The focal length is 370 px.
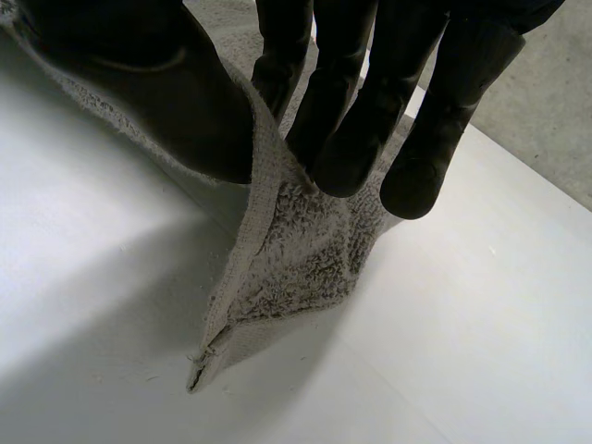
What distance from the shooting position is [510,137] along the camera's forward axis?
22.33 inches

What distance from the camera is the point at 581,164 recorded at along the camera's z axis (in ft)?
1.744

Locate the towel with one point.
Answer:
[287,268]

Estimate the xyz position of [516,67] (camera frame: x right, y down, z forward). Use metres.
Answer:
(0.329, -0.222, 0.531)

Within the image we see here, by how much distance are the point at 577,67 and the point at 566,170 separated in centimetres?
14.6

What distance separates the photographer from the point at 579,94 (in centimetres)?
50.5

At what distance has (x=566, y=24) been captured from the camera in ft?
1.593

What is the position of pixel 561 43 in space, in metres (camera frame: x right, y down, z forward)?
(0.368, -0.240, 0.495)

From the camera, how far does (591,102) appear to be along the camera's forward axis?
1.643 feet

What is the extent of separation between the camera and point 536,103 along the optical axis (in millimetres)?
534

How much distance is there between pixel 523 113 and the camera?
547mm

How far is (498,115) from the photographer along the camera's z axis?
1.852 ft
